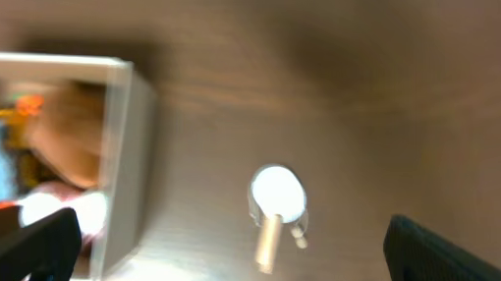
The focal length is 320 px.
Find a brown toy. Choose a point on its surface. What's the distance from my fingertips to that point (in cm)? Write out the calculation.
Where the fingertips would meet: at (229, 237), depth: about 9.5 cm
Brown toy: at (63, 132), depth: about 27.6 cm
Forward = object depth - fingertip depth = 27.6 - 9.5 = 18.1 cm
Right of the fingertips: about -14.5 cm
Down from the fingertips: about -2.5 cm
Total distance = sqrt(forward^2 + right^2 + down^2) = sqrt(18.1^2 + (-14.5)^2 + (-2.5)^2) = 23.3 cm
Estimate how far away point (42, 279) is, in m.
0.081
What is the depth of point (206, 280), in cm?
34.0
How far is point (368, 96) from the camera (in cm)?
36.6
